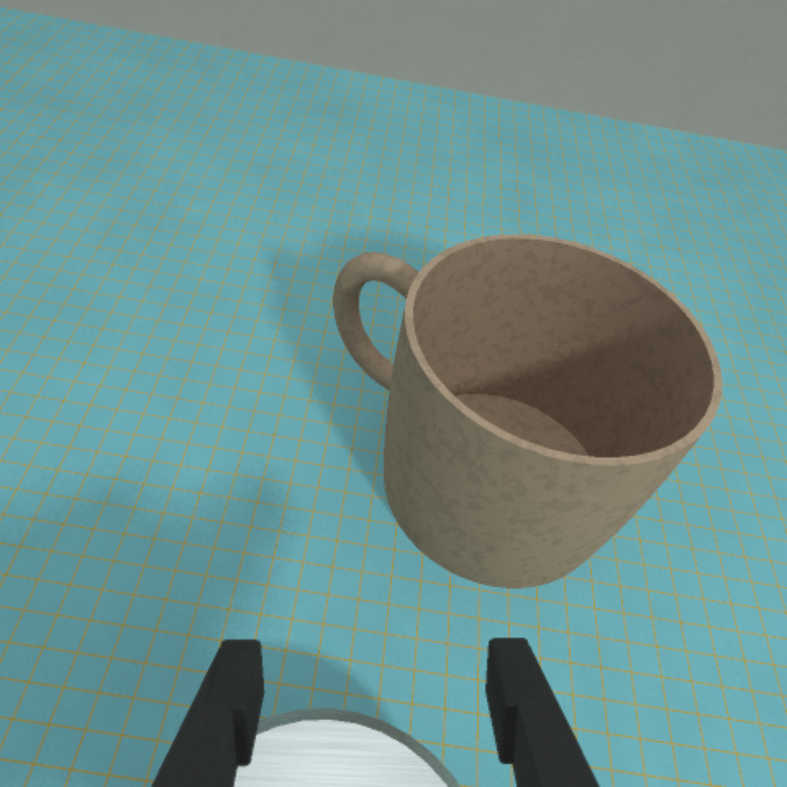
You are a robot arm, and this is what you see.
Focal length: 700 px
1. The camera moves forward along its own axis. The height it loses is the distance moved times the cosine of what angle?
42 degrees.
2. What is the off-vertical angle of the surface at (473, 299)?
2 degrees.
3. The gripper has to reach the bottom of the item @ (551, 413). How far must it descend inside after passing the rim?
8 cm.
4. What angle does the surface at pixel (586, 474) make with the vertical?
0 degrees.
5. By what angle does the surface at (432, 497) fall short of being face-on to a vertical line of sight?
87 degrees.
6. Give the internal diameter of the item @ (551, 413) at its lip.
9 cm.
